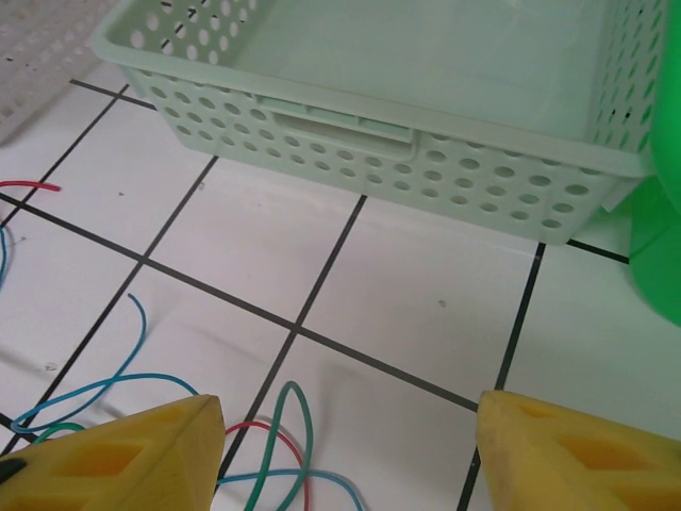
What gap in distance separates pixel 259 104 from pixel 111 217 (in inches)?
5.19

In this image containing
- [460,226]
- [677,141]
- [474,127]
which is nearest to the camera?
[677,141]

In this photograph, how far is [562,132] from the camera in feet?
0.81

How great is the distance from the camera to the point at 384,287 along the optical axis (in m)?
0.22

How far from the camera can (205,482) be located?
8.4cm

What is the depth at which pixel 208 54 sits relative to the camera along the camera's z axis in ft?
0.87

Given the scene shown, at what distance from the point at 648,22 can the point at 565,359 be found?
16.5 cm

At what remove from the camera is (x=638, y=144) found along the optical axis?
16.4cm

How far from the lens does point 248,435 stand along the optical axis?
0.19 meters

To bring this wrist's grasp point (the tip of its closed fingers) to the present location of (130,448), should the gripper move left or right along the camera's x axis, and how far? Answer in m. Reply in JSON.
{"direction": "left", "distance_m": 0.038}

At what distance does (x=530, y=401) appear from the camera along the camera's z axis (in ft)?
0.27

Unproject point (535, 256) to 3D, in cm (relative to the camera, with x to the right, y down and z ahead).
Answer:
(10.2, -0.2, 21.8)

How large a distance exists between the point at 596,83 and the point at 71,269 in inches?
13.08

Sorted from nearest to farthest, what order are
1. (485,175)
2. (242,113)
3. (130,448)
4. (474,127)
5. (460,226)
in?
(130,448) → (474,127) → (485,175) → (242,113) → (460,226)

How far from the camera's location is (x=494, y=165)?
176 mm

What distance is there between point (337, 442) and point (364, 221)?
11.4 cm

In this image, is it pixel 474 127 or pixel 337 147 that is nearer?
pixel 474 127

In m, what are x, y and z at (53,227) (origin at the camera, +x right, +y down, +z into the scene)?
(-0.174, -0.020, 0.253)

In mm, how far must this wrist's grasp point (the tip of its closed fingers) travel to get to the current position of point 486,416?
29

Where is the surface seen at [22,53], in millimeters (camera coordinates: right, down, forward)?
(-197, -128, 258)

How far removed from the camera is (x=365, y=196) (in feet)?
0.80

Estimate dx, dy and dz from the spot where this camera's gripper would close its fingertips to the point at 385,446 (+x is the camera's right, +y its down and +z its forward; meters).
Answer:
(0.018, 0.048, 0.092)

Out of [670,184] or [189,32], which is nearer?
[670,184]

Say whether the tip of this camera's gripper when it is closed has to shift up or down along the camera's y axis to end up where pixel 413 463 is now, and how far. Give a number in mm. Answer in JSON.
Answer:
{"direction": "down", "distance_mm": 54}

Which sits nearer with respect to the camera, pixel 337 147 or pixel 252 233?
pixel 337 147

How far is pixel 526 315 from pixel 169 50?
0.796 feet

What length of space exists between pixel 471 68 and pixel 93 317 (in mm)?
276
